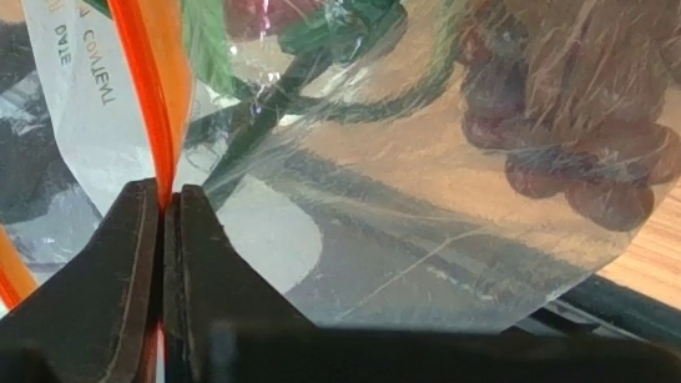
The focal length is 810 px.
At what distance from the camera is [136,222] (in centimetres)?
11.8

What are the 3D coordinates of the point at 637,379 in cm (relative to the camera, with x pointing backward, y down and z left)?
(-3.7, 0.8, -1.2)

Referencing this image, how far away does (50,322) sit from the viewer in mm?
81

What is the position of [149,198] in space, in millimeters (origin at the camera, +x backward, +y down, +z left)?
(-129, 1, 31)

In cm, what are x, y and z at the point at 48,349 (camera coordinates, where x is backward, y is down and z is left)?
(-7.4, 1.5, 2.8)

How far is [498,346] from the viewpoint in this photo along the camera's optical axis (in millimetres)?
37

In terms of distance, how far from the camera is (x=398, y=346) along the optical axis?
0.036 meters

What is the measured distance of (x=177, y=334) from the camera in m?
0.080

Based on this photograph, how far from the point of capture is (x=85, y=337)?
78 millimetres

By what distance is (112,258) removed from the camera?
0.334 feet

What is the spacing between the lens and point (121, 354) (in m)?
0.074

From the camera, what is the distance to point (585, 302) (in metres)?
0.425
